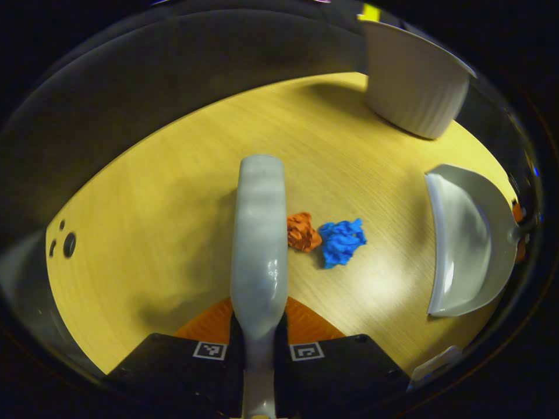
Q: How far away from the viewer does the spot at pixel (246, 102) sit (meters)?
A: Around 0.30m.
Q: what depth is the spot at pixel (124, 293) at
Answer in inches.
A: Roughly 5in.
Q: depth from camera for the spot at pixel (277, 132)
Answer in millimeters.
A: Roughly 248mm from the viewpoint.
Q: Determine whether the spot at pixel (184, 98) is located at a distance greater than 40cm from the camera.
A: No
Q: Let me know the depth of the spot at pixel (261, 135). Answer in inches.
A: Its depth is about 10in.
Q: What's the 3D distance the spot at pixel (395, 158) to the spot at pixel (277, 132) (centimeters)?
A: Around 18cm.
